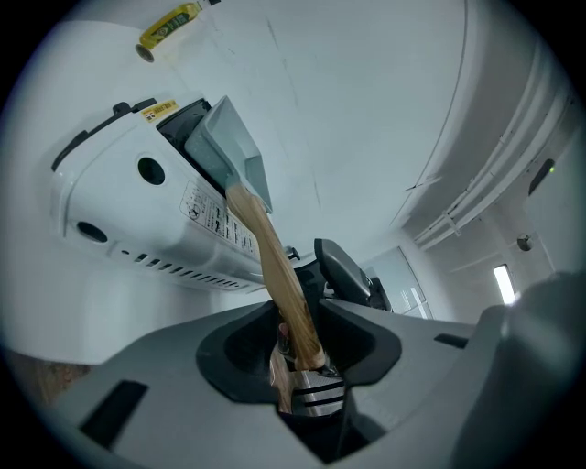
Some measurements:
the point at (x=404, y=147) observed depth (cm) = 69
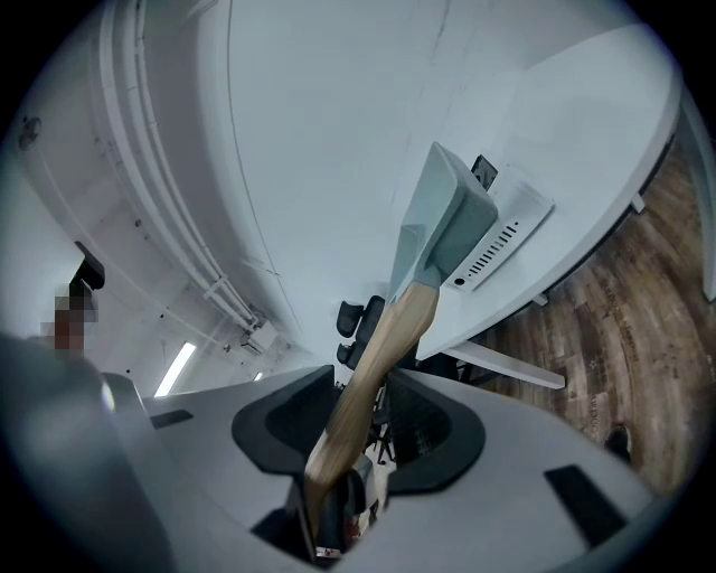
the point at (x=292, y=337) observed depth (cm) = 350
